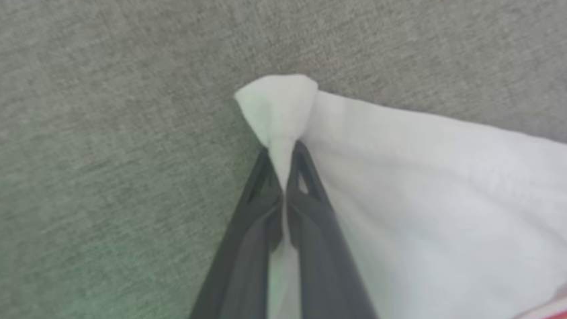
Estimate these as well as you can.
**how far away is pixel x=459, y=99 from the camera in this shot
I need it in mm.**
94 millimetres

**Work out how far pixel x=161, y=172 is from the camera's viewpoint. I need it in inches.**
3.5 inches

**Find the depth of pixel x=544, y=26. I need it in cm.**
9.2 centimetres

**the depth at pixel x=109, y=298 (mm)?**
92 millimetres

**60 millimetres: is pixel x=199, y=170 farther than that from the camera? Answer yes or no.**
Yes

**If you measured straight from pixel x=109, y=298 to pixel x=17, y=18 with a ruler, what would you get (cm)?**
7.5 centimetres

